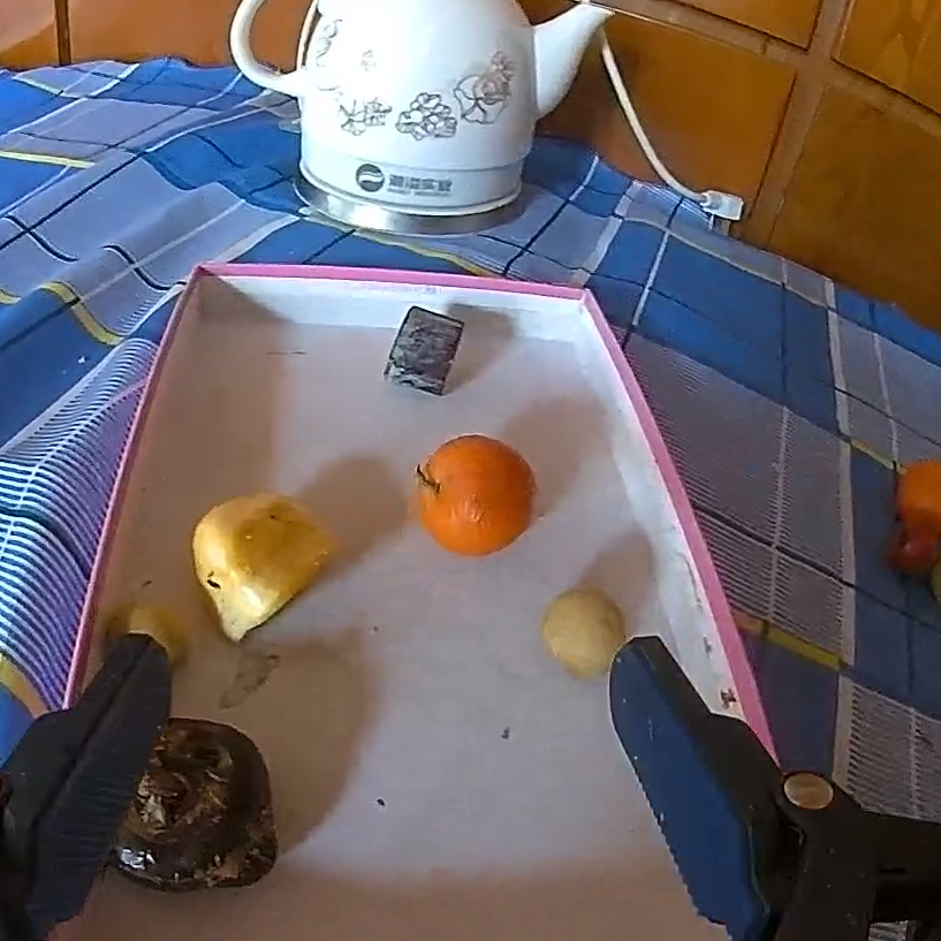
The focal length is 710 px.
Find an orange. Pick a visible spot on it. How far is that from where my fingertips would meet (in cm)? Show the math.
Where the fingertips would meet: at (387, 636), depth ≈ 13.1 cm
Orange: at (473, 487), depth ≈ 23.0 cm
Ahead = object depth − fingertip depth = 23.0 − 13.1 = 9.9 cm
Right of the fingertips ≈ 2.8 cm
Down from the fingertips ≈ -2.3 cm
Straight-line distance = √(ahead² + right² + down²) = √(9.9² + 2.8² + (-2.3)²) = 10.5 cm
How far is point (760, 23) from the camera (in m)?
0.405
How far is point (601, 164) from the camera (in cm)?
53.8
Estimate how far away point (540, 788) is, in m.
0.184
